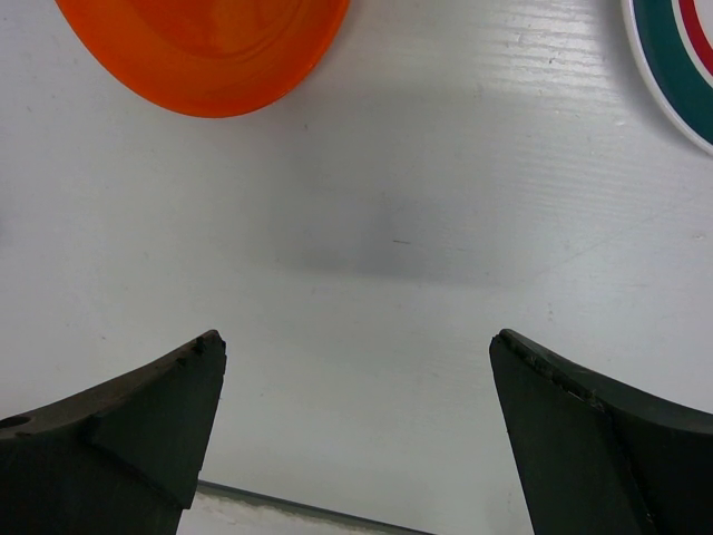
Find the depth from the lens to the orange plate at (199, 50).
Somewhere near 20.9 cm.
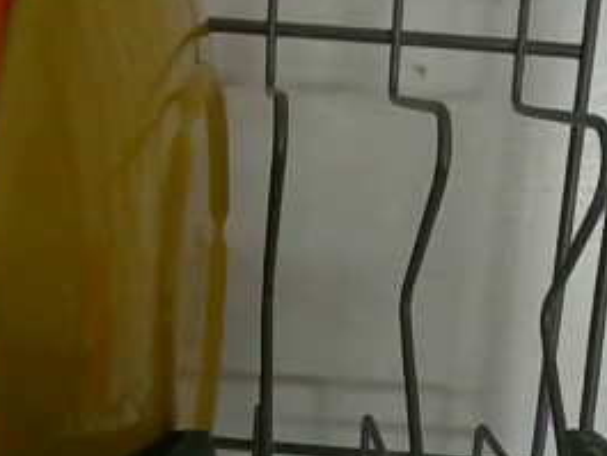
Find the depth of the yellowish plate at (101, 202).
Somewhere near 12.5 cm.
